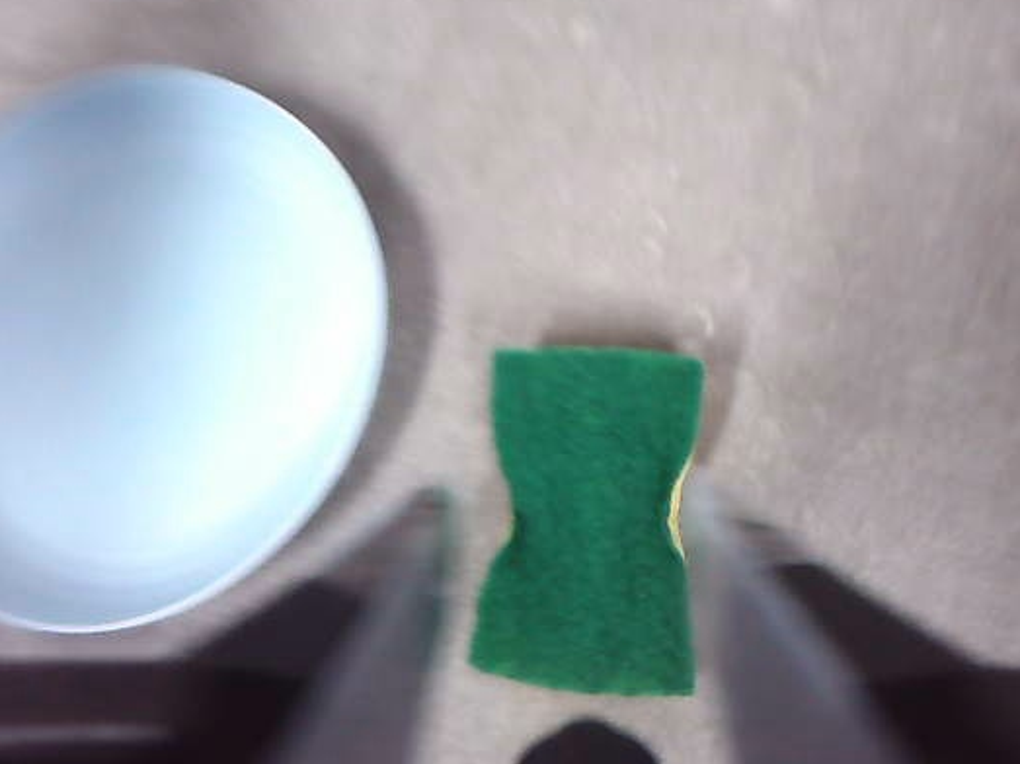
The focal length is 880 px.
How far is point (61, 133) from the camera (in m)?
0.335
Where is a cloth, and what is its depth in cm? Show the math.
Location: (591, 519)
Endpoints: (581, 690), (592, 347)
Size in pixels = √((592 − 581)² + (690 − 347)²) = 343 px
Real size ≈ 9.9 cm
Depth = focal length × real size ÷ size in pixels = 880 × 9.9 ÷ 343 = 25.4 cm
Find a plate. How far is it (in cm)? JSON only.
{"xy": [139, 343], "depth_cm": 32.4}
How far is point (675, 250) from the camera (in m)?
0.309
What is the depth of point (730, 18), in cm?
32.6
